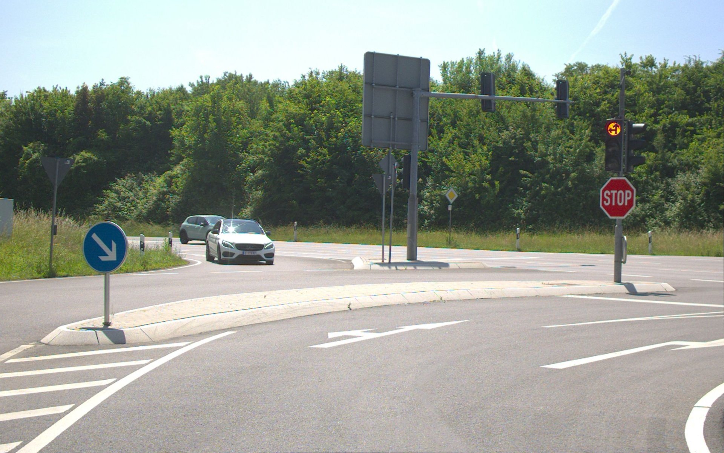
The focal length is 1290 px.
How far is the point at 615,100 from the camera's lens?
7803 cm

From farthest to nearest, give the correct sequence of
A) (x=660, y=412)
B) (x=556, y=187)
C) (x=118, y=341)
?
(x=556, y=187) → (x=118, y=341) → (x=660, y=412)

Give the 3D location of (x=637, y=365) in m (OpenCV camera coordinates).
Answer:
(2.79, 1.43, 12.99)

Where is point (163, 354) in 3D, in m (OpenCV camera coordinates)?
(-2.05, 1.38, 13.52)

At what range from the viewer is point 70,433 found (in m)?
8.58

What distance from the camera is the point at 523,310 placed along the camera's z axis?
20954 millimetres

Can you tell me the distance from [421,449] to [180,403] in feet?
8.47

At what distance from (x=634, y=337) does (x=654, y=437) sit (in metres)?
7.53

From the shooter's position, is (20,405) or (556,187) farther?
(556,187)

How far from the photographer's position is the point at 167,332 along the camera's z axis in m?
15.3

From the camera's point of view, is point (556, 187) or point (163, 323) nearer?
point (163, 323)

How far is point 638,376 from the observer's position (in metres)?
12.1

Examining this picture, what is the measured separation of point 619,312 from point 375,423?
1236cm

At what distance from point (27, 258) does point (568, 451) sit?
26.4 meters

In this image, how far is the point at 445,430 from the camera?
8.94 metres

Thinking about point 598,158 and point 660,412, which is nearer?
point 660,412

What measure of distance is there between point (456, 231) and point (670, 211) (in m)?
15.1

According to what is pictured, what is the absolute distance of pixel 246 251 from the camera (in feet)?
137

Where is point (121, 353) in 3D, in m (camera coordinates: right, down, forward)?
(-2.50, 1.38, 13.61)

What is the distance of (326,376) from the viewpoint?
11801 millimetres

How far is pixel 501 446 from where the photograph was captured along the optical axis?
8.45 meters

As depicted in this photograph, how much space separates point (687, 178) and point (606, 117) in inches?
288

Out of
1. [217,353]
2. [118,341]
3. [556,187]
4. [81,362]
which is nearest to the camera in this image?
[81,362]
